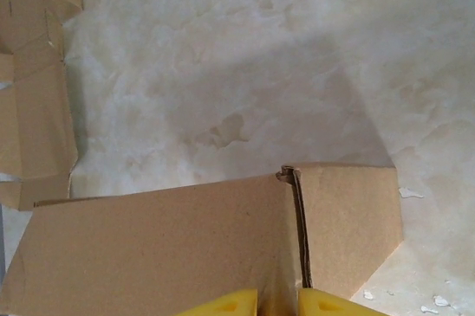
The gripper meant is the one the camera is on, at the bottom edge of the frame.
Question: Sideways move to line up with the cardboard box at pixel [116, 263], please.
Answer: left: 6.2 cm

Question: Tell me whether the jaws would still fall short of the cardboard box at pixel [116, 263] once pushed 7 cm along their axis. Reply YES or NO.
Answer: NO

